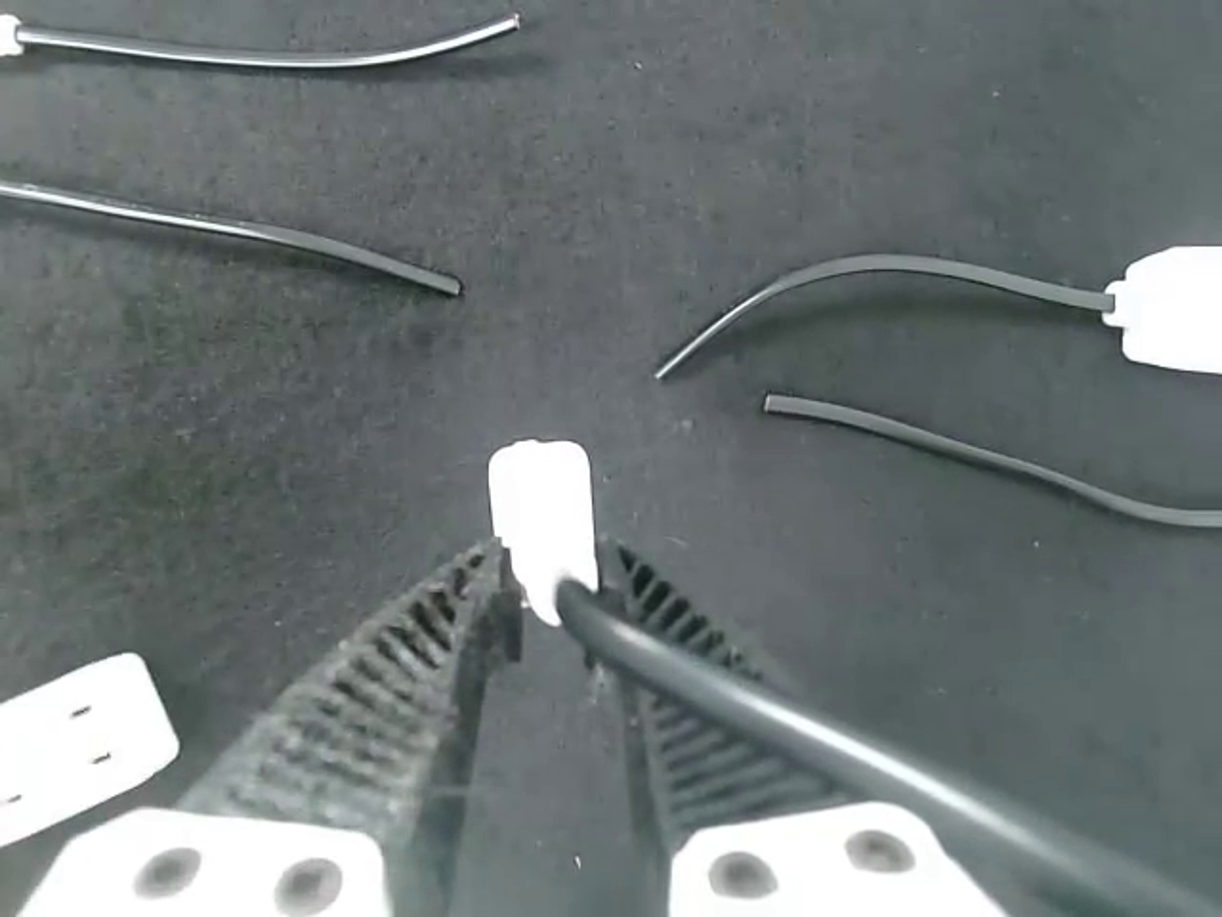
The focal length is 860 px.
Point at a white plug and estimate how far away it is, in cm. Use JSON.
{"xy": [86, 736], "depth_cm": 21.5}
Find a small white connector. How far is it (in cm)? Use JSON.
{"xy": [1169, 295], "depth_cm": 22.5}
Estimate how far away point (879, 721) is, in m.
0.23
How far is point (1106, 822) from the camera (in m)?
0.23
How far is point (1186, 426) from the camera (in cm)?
23.6
